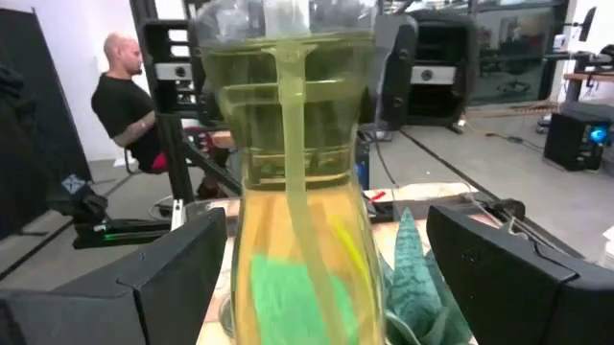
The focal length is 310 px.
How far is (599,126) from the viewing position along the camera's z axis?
8.710 ft

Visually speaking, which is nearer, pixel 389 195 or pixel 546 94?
pixel 389 195

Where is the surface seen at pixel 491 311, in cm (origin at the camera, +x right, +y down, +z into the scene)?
(4.6, 3.5, 7.7)

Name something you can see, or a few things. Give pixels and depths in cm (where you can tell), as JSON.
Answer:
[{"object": "person", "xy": [126, 106], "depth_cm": 179.4}, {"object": "bottle", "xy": [298, 144]}]

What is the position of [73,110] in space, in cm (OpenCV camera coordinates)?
(-235.3, -60.9, 316.2)

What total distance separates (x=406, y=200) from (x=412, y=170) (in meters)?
2.463

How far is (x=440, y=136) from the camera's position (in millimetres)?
4155

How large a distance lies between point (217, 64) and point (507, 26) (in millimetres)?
5539

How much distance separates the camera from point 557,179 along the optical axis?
266.9 centimetres

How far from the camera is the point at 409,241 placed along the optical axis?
0.312 meters

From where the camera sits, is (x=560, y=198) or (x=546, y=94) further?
(x=546, y=94)

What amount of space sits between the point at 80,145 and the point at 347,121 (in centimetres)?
391.9

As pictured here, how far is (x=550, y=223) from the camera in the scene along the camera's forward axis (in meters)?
2.058

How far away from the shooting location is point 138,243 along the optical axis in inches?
30.39

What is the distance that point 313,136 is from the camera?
3.89 inches

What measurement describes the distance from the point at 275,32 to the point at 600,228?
269.0 cm

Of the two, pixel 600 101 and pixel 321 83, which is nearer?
pixel 321 83

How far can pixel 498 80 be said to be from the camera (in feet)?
15.269
